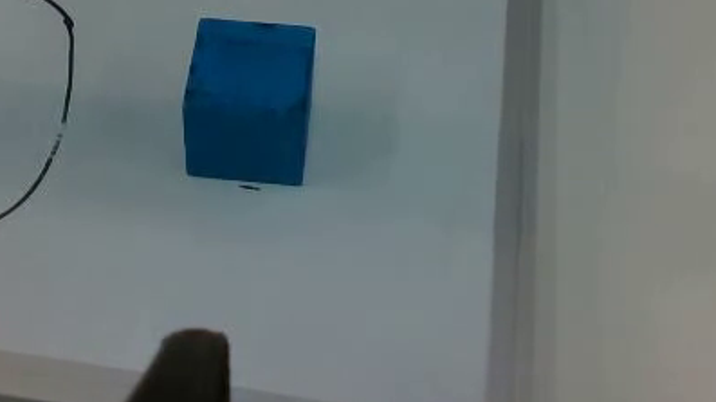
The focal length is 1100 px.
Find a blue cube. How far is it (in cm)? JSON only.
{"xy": [249, 78], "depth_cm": 43.8}
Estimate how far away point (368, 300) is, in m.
0.431
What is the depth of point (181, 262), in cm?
44.3
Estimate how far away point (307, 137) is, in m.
0.450
